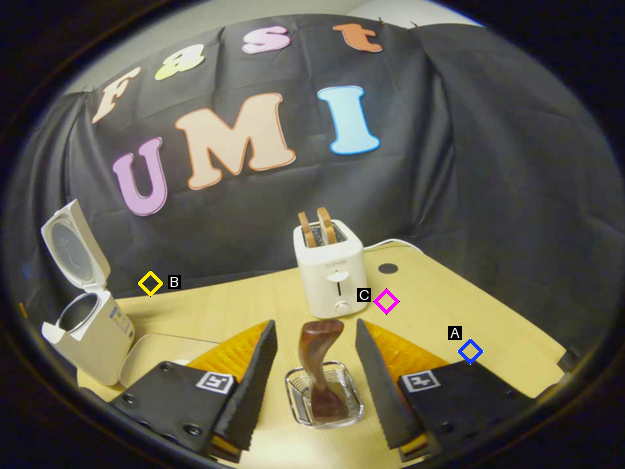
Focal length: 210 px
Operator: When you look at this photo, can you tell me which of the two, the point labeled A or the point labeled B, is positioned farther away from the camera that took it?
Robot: point labeled B
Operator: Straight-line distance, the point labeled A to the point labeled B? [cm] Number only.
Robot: 104.2
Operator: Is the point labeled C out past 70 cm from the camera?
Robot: No
